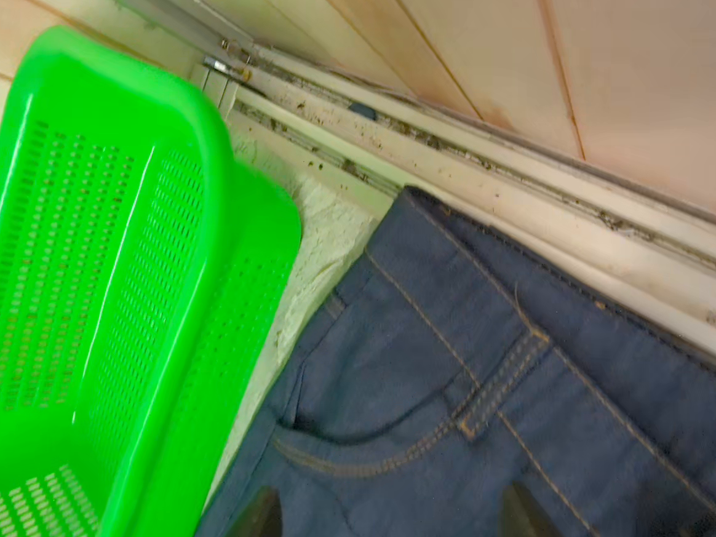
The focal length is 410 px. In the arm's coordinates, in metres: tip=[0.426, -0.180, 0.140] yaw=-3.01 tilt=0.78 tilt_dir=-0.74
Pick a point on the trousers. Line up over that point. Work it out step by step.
Trousers: pixel (469, 377)
Where the gripper would land: (515, 409)
Offset right in the picture ≈ -0.023 m
Offset up in the picture ≈ 0.012 m
Picture right, in the arm's axes = (cos(yaw), sin(yaw)) = (cos(-3.01), sin(-3.01)) = (-0.991, -0.131)
Picture up, in the arm's axes = (-sin(yaw), cos(yaw)) = (0.131, -0.991)
Move = offset right · picture right + offset up · picture up = -0.023 · (-0.991, -0.131) + 0.012 · (0.131, -0.991) = (0.024, -0.009) m
Target = tip + move = (0.426, -0.180) + (0.024, -0.009) = (0.450, -0.189) m
Distance to move = √(0.024² + (-0.009)²) = 0.026 m
Lined up before the move (within 0.02 m)? 0.026 ≥ 0.02, so no
